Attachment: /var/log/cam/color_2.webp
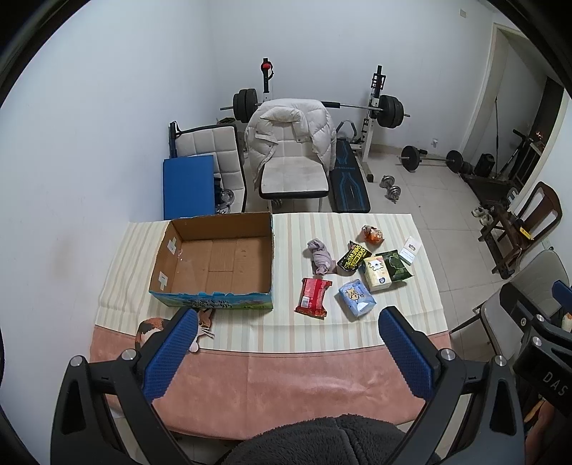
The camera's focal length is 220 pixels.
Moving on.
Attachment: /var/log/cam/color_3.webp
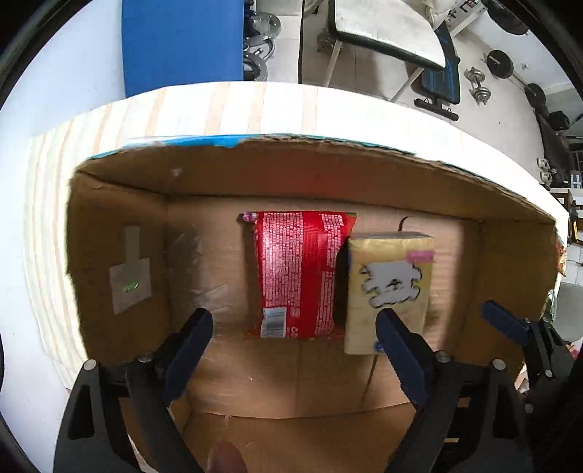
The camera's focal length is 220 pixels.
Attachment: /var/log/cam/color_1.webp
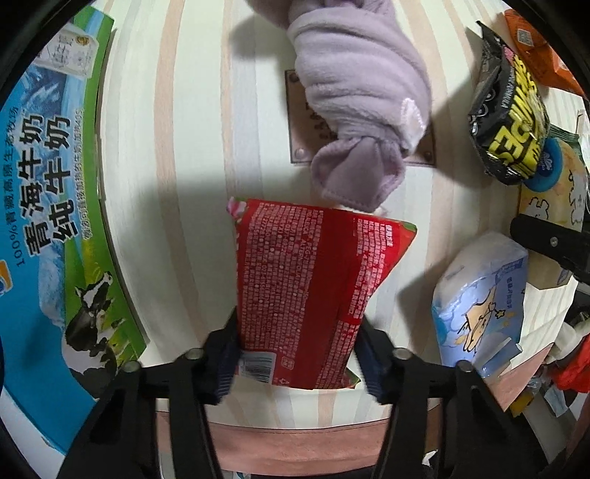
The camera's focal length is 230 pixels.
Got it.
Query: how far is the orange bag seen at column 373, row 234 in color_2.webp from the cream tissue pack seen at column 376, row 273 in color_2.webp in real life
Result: 13.6 centimetres
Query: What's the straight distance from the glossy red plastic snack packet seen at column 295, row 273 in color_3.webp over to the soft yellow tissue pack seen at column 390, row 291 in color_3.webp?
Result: 6.6 centimetres
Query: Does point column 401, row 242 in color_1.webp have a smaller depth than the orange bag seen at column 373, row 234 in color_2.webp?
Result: Yes
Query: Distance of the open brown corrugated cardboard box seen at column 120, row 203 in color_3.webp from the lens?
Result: 10.0 centimetres
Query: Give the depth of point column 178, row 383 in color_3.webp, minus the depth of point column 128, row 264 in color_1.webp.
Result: -3.1 centimetres
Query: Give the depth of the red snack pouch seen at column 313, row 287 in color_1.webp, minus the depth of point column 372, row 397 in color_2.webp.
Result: -33.6 centimetres
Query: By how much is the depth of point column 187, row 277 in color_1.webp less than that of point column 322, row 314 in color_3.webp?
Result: 5.1 centimetres
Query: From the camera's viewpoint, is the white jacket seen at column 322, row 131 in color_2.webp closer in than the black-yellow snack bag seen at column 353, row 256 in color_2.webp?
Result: No
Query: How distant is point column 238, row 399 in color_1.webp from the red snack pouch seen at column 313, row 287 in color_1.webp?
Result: 13.1 centimetres
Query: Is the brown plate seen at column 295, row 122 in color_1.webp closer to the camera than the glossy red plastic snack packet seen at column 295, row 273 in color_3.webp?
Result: Yes
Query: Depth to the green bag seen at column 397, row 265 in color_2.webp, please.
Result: 59.2 centimetres
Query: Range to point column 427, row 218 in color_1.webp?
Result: 9.0 centimetres
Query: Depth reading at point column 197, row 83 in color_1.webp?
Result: 6.9 centimetres
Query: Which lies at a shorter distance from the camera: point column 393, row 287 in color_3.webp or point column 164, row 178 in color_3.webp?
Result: Point column 164, row 178 in color_3.webp
